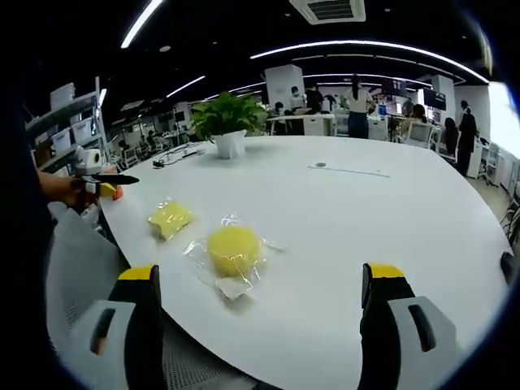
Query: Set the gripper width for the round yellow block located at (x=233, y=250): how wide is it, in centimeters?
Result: Approx. 8.2 cm.
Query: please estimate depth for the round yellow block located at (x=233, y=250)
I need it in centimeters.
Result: Approx. 23.0 cm.
